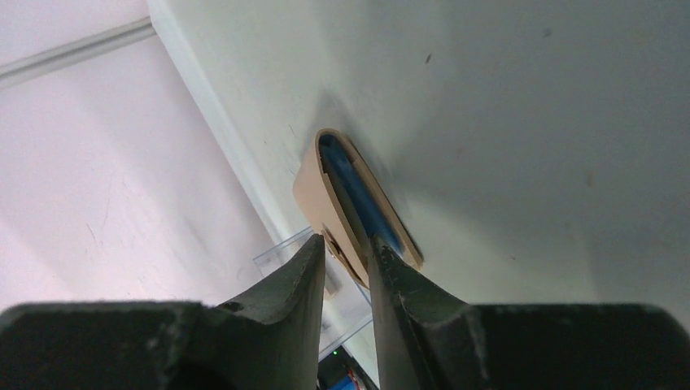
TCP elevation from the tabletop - 2.4 centimeters.
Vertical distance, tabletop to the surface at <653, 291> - 0.0 centimeters.
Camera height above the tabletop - 6.1 centimeters.
